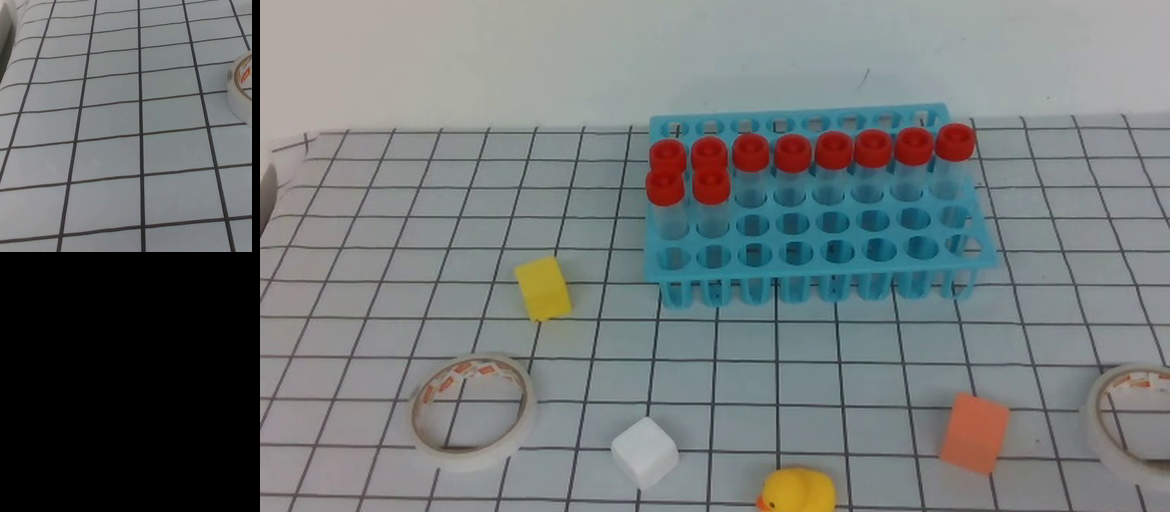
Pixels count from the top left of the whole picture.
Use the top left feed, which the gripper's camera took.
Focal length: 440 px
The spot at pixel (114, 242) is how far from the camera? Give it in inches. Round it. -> 10 in
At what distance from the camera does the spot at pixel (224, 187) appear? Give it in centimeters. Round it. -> 28 cm
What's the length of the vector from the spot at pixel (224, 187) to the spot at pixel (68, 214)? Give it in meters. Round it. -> 0.10 m
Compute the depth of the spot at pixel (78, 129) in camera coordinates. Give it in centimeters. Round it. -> 35 cm
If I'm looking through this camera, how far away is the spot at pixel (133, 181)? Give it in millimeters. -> 297 mm
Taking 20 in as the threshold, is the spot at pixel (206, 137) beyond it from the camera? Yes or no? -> No
